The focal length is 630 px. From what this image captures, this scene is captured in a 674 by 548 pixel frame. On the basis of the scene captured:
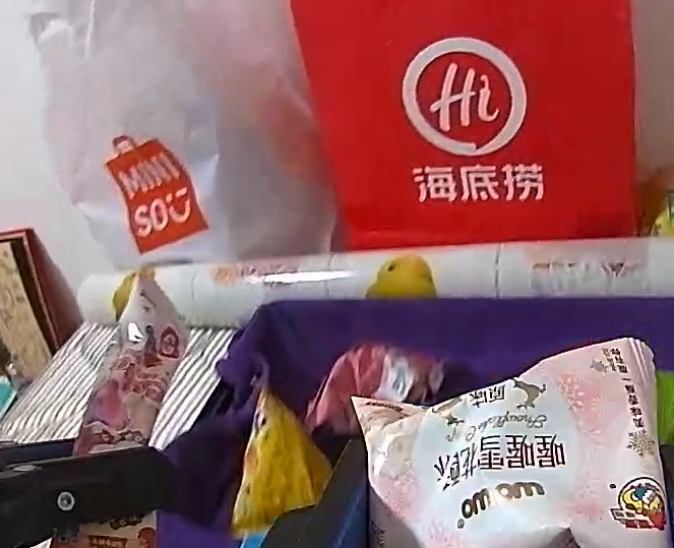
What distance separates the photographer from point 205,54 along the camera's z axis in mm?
443

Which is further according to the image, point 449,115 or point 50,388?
point 50,388

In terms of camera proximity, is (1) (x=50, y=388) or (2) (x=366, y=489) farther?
(1) (x=50, y=388)

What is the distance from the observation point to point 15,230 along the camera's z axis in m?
0.857

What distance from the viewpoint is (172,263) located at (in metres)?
0.531

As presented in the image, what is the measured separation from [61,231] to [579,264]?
70.4 centimetres

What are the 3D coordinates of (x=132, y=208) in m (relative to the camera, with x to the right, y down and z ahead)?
(-0.183, -0.056, 0.533)

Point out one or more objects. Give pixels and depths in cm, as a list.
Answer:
- puffy pale-pink snack bag [513, 501]: 9.2 cm

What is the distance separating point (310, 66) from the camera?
16.91 inches

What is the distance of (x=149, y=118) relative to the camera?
0.461 meters

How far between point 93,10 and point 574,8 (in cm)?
33.2

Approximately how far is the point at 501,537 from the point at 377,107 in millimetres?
373

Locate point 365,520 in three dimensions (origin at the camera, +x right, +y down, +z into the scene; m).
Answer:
(0.004, 0.044, 0.107)

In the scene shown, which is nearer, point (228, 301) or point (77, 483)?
point (77, 483)

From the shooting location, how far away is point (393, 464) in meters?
0.109

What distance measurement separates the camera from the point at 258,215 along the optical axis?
0.498 metres

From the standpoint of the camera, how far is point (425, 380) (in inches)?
13.89

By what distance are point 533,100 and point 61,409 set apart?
0.441 meters
